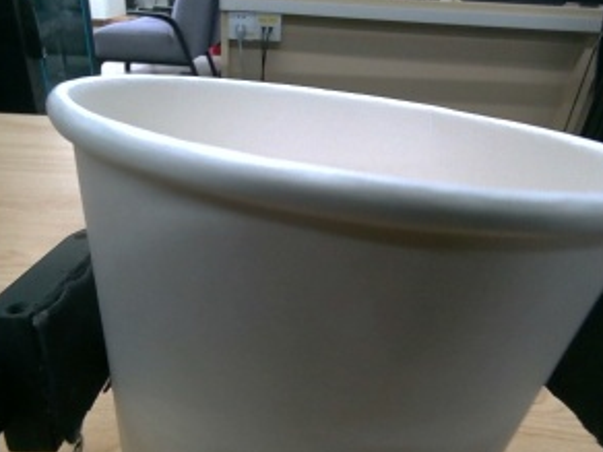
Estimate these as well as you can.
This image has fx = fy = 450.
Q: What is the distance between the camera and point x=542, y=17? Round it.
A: 1.4 meters
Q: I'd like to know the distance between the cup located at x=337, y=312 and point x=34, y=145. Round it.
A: 0.4 meters
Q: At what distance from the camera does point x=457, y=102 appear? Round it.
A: 1.6 meters
